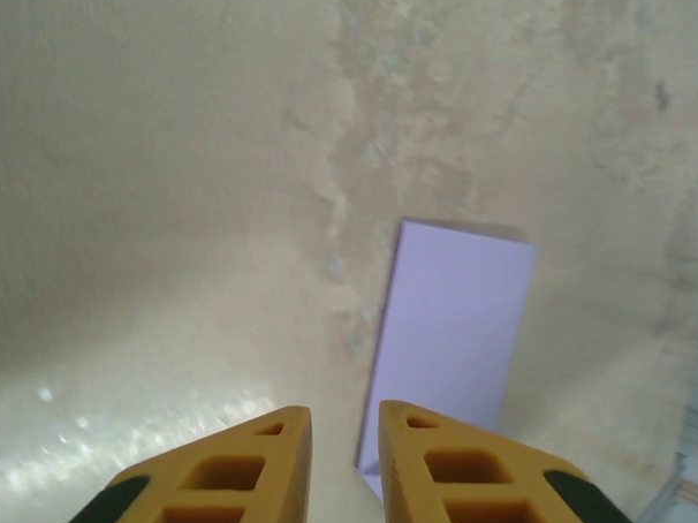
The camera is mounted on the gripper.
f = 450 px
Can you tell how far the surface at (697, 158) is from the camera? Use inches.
16.2 in
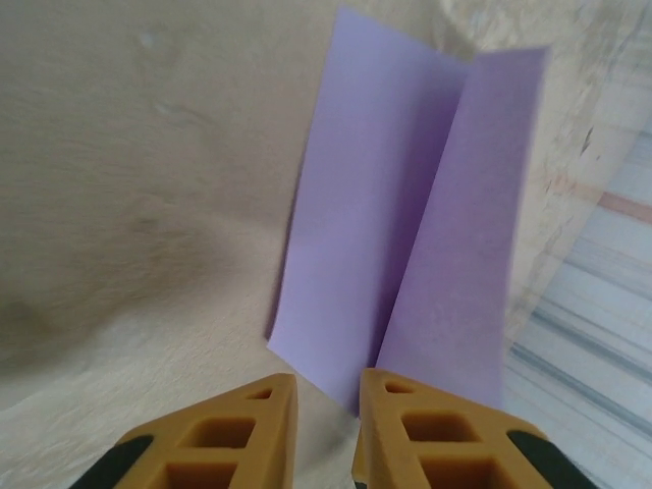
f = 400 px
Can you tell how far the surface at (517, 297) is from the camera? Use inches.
18.3 in
